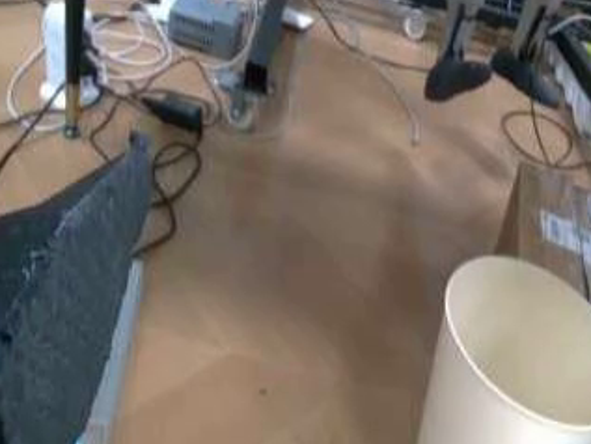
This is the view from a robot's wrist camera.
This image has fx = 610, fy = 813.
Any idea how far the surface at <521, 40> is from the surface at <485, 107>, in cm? About 36.5 centimetres
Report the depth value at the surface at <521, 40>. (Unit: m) About 1.376 metres
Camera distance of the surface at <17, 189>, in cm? About 114.2 centimetres
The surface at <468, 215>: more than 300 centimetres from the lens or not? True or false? False
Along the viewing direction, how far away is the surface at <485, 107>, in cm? About 173.3 centimetres
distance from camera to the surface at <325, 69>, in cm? About 170.5 centimetres
